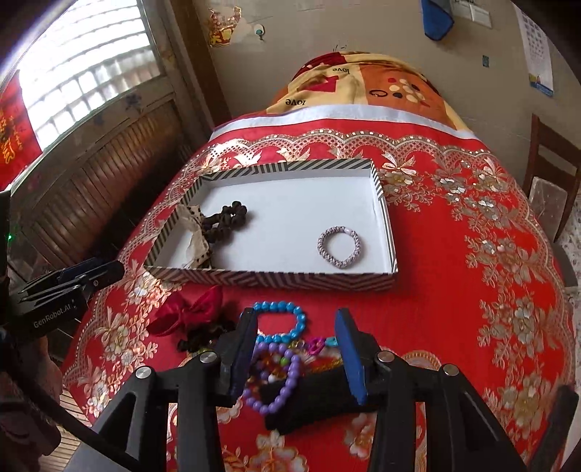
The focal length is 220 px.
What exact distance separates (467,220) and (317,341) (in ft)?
0.935

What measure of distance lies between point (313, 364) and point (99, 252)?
574 millimetres

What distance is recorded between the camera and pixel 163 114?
52.8 cm

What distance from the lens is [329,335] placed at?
21.3cm

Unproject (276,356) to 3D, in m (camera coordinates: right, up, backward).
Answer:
(-0.015, -0.093, -0.196)

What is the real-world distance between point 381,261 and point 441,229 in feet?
0.378

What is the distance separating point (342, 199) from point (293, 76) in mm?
640

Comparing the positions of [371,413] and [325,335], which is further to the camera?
[325,335]

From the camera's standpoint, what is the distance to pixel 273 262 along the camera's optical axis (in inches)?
11.03

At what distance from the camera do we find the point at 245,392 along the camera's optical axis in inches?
6.87

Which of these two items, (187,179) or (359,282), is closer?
(359,282)

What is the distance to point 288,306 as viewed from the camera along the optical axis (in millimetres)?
233

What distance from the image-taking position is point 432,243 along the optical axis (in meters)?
0.255

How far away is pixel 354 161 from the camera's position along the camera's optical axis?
0.339 metres

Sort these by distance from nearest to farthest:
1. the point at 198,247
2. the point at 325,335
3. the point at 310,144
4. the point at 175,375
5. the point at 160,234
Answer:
the point at 175,375 → the point at 325,335 → the point at 198,247 → the point at 160,234 → the point at 310,144

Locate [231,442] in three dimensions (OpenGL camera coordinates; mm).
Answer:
(-59, -180, -158)

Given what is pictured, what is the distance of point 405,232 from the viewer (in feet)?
0.898

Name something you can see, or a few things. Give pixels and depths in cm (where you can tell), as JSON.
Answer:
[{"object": "pale beaded bracelet", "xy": [338, 247]}, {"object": "blue bead bracelet", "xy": [281, 323]}, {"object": "black pouch", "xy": [320, 399], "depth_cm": 15.3}, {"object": "wooden chair", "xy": [552, 174]}, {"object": "brown scrunchie", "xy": [227, 216], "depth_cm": 32.0}, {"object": "striped shallow box", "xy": [276, 281], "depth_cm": 24.0}]
